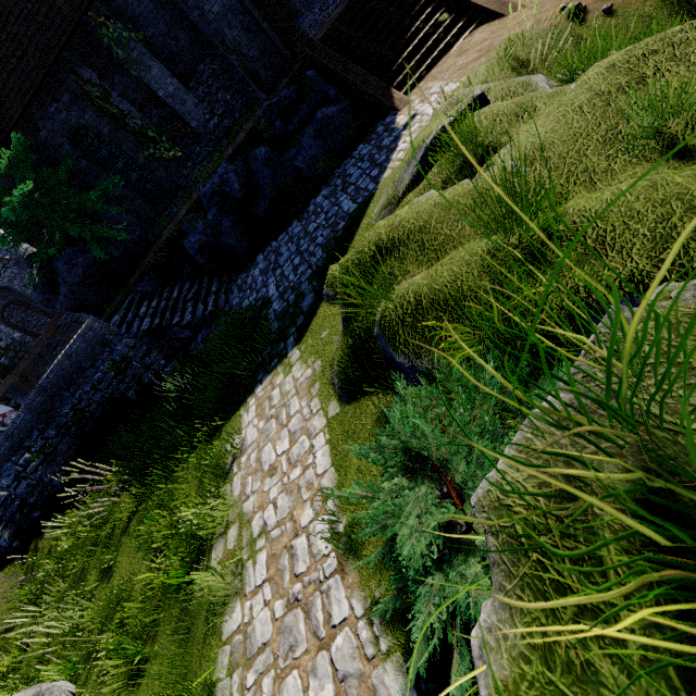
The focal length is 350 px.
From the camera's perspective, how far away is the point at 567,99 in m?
3.70

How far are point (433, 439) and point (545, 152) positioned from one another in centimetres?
316

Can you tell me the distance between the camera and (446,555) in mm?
2277

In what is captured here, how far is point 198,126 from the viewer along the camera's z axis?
15383 millimetres

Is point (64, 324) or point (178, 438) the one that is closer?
point (178, 438)

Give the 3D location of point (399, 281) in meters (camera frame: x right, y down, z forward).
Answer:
(0.60, -0.77, 4.01)

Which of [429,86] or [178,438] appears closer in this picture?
[178,438]

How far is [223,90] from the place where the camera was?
15000mm

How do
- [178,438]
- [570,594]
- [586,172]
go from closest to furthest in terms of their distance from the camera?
[570,594], [586,172], [178,438]

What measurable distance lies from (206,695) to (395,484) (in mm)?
3046

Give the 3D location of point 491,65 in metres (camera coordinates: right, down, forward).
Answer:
(2.79, -5.50, 6.79)

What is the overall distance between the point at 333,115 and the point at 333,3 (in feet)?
30.3

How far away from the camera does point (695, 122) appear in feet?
9.52

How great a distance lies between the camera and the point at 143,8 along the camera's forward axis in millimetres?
13164

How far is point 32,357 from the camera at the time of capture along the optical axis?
24469mm

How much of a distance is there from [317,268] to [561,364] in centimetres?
584

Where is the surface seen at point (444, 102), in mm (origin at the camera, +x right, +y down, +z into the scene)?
(1918, -4886, 6934)

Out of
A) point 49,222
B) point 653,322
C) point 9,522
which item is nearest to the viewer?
point 653,322

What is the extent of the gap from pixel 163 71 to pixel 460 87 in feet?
43.2

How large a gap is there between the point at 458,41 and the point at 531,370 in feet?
33.6

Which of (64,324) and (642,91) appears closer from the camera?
(642,91)

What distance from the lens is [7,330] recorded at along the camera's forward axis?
2567cm

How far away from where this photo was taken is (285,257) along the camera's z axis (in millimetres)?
9344
